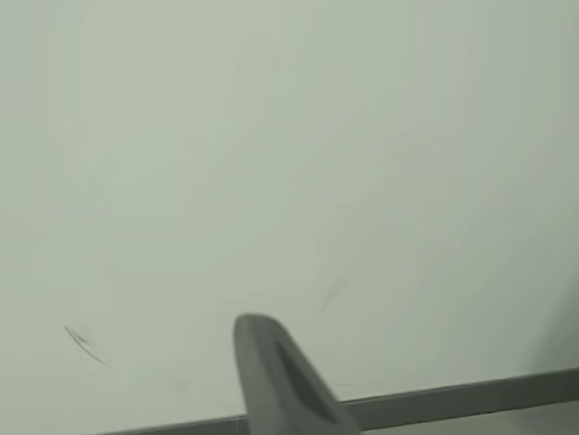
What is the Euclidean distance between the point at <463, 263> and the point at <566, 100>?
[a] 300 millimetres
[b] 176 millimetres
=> b
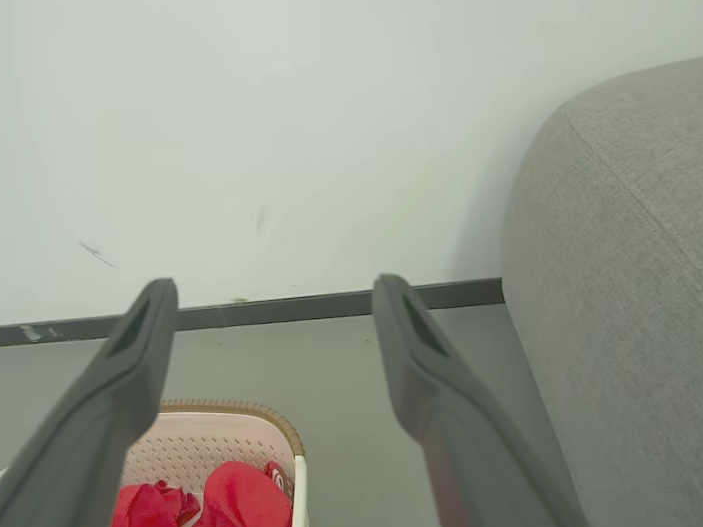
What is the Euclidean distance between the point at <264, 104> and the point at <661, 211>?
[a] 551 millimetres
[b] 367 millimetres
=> b
